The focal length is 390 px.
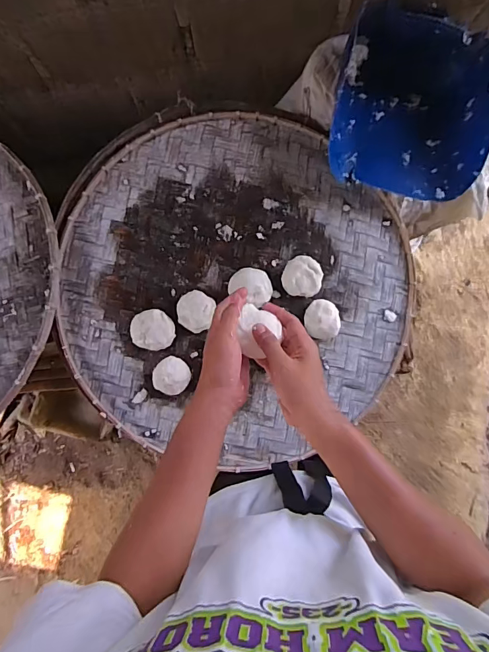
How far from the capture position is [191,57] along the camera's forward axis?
2.826 feet

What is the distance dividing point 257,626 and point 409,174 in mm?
793

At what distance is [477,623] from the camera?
28.2 cm

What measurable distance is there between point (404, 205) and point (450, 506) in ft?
3.335

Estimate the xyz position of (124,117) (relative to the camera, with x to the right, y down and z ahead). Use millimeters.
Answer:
(-307, -534, 1011)

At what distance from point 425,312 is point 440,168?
0.705m

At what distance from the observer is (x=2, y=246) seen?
0.805 metres

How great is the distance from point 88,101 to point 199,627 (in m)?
1.077

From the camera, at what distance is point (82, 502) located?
1344 mm

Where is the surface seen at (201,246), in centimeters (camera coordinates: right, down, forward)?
(-8.7, -16.0, 79.7)

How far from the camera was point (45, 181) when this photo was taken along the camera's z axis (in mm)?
1107

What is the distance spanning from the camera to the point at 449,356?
54.09 inches

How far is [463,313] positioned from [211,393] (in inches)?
49.55

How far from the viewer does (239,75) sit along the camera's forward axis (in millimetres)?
925

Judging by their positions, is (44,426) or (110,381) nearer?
(110,381)

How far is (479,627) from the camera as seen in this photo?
0.277 m

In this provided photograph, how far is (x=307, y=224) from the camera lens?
31.75 inches

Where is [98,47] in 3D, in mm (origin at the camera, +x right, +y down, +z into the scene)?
(-297, -567, 803)

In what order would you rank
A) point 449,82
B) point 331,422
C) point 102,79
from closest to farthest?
point 331,422 → point 449,82 → point 102,79

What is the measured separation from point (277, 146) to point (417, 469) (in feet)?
3.677

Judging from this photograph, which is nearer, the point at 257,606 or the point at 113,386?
the point at 257,606

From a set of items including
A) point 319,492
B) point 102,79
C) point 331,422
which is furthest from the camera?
point 102,79

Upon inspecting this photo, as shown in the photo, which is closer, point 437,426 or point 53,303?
point 53,303
